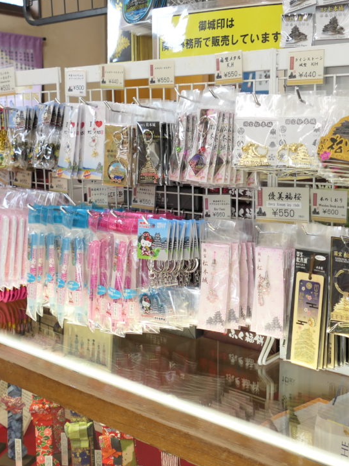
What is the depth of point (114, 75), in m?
1.035
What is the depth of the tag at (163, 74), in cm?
97.2
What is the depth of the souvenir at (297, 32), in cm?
104.0
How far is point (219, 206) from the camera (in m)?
0.936
